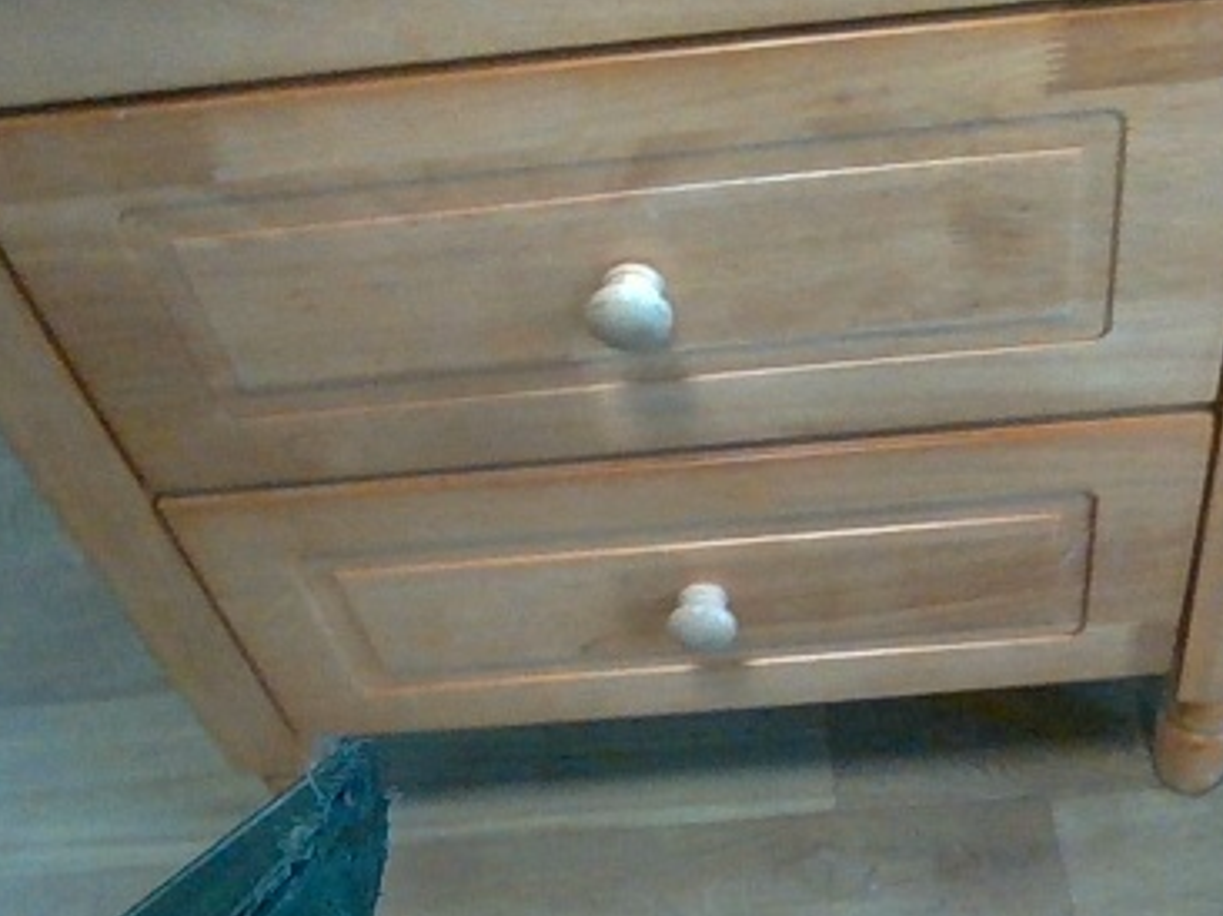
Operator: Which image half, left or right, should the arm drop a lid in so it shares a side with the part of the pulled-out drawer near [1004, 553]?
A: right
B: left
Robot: A
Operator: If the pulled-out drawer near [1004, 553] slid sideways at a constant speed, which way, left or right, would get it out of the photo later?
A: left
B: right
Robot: A
